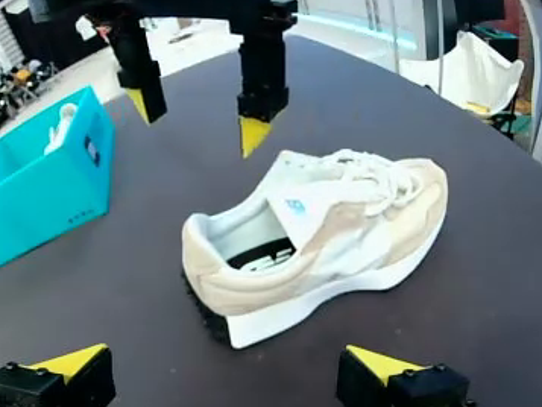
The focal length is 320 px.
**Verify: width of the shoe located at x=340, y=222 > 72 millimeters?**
Yes

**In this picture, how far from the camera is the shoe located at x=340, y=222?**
227 millimeters

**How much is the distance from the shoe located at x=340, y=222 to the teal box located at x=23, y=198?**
452 millimeters

